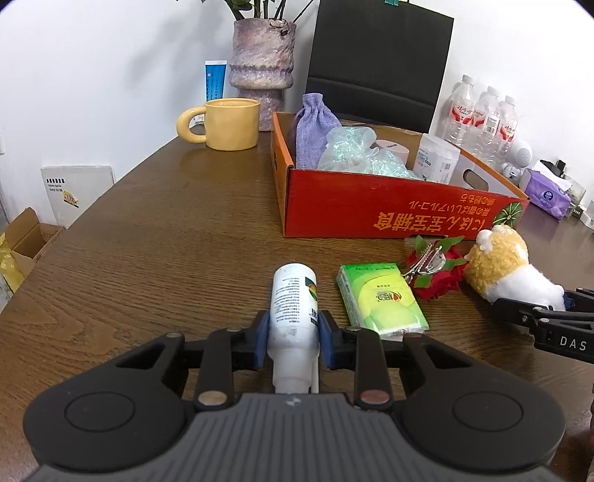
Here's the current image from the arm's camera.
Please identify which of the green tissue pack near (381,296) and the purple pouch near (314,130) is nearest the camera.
the green tissue pack
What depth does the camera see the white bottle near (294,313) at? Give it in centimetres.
around 14.2 cm
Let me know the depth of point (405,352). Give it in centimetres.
around 8.9 cm
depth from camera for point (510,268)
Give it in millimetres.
around 180 mm
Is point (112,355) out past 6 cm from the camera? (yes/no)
yes
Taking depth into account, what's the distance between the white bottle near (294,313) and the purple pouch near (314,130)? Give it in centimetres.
around 29.8 cm
